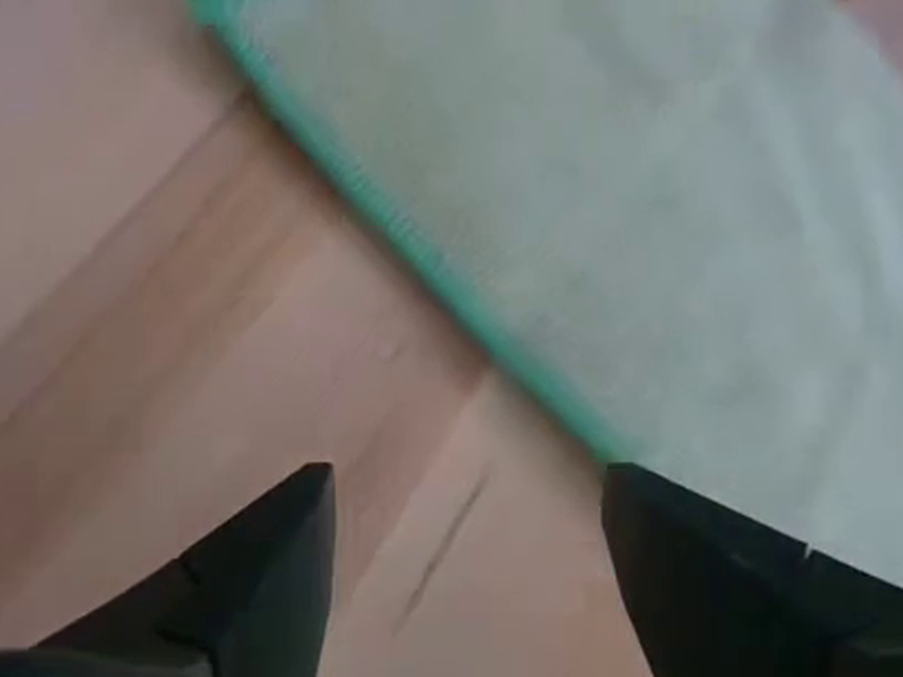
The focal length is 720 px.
How much should the hand move in the plane normal to the approach direction to point right at the light green towel seen at (649, 165)?
right by 53 millimeters and up by 40 millimeters
if the hand moves 60 millimeters straight ahead, does it still fall short of the light green towel seen at (649, 165)
yep
